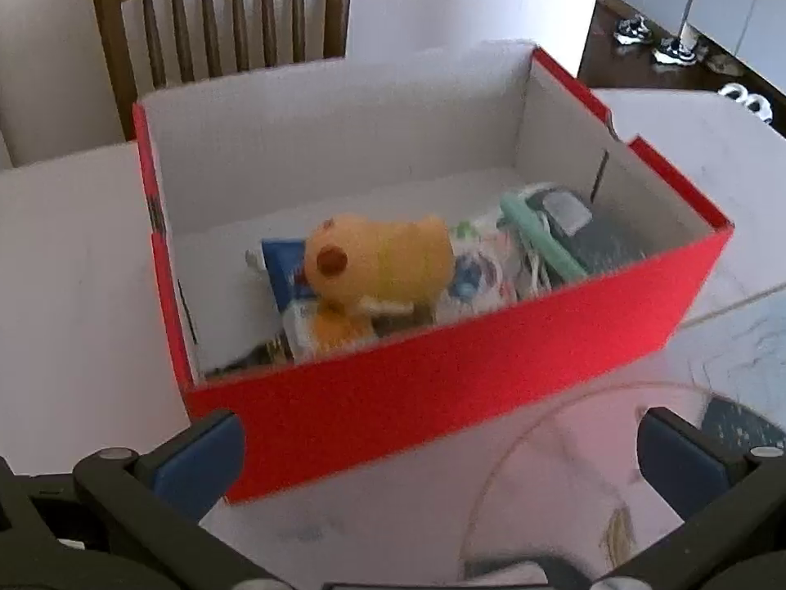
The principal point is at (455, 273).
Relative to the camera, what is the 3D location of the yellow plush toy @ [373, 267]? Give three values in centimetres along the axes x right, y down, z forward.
(-3.0, 0.0, 27.1)
